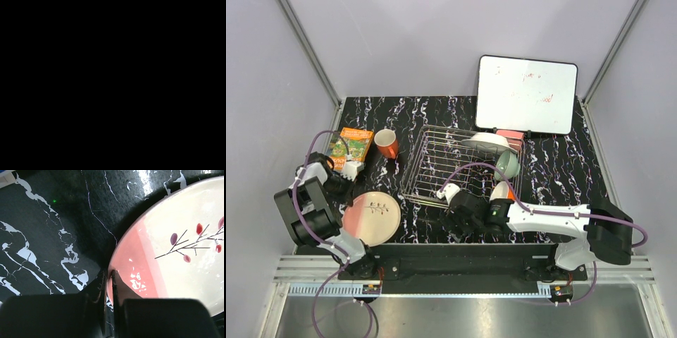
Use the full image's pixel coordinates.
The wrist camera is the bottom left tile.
How far apart are the pink-and-cream plate @ (182, 240) and pixel (60, 211) in real space, point to point?
12.0 cm
What's the straight distance from pixel (130, 244) over to pixel (5, 203)?
11.0 cm
What's the depth to the pink-and-cream plate @ (182, 240)?
13.8 cm
Pick the nearer of pixel (130, 244) and pixel (67, 278).
Pixel (130, 244)
